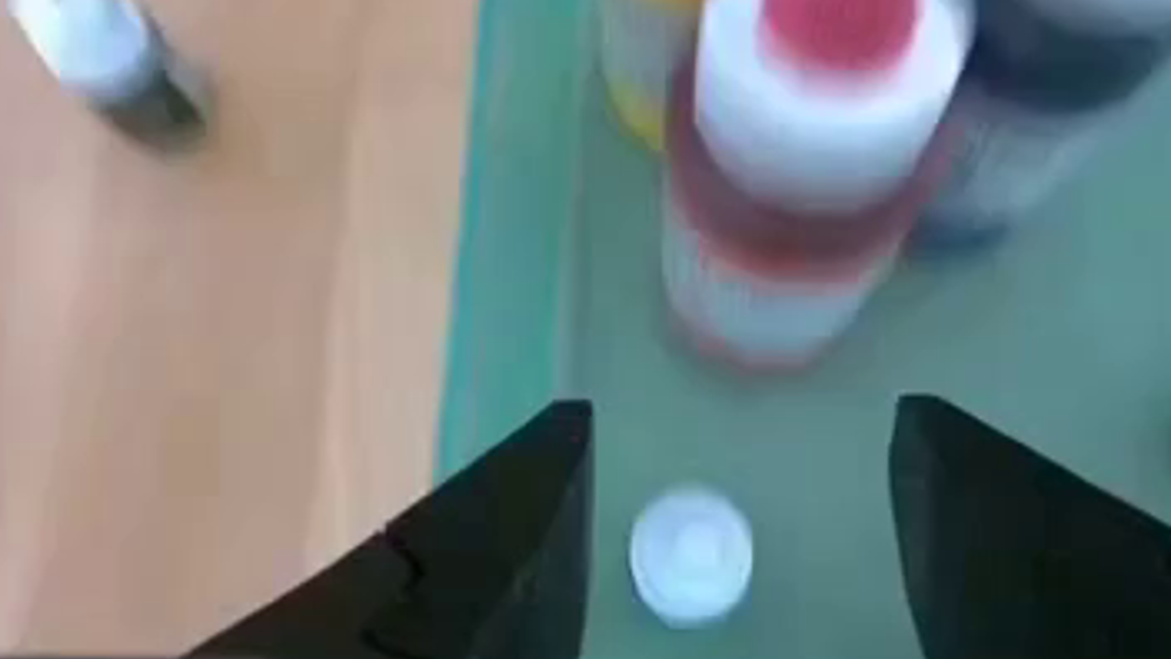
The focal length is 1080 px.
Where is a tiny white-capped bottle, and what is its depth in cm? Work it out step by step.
Location: (94, 38)
Edges: (62, 82), (137, 7)
Size in pixels = sqrt((137 - 62)^2 + (82 - 7)^2) = 106 px
Actual size ≈ 1.8 cm
Distance = focal length * actual size / size in pixels = 1080 * 1.8 / 106 = 18.3 cm
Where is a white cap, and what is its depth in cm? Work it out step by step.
Location: (693, 554)
Edges: (691, 487), (691, 627)
Size in pixels = 627 - 487 = 140 px
Actual size ≈ 2.0 cm
Distance = focal length * actual size / size in pixels = 1080 * 2.0 / 140 = 15.4 cm
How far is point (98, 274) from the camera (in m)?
0.203
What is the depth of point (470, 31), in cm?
21.9
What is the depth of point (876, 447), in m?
0.191
